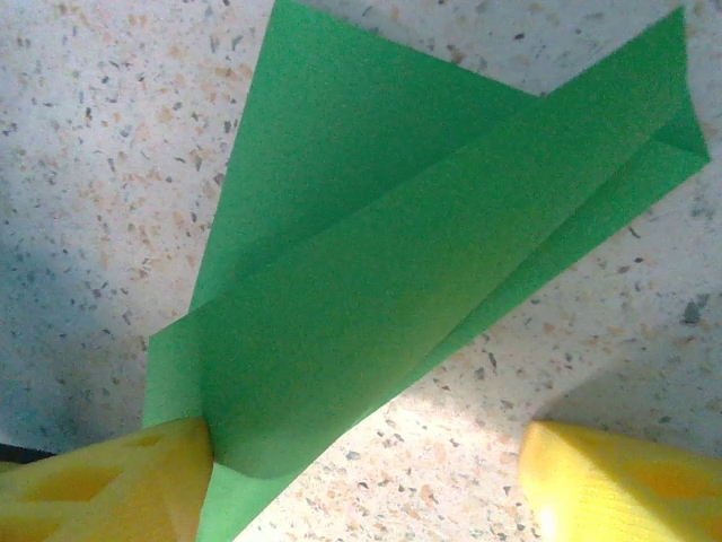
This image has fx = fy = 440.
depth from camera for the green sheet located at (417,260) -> 77mm
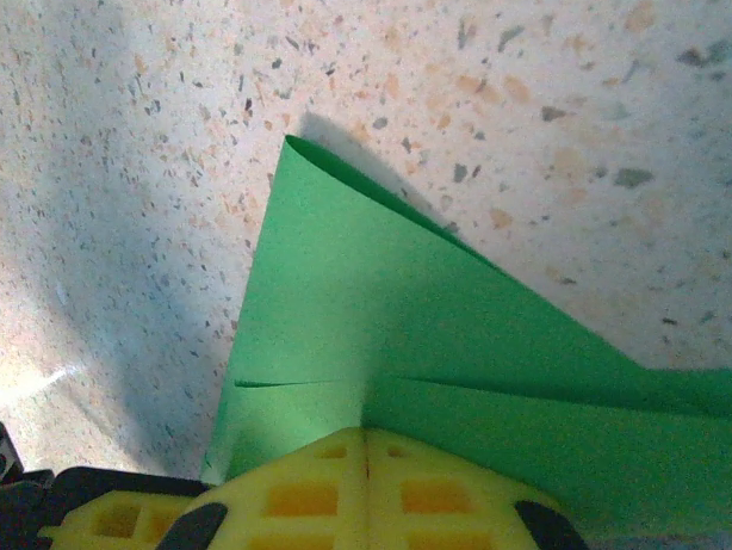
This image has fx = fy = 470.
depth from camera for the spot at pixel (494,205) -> 64mm
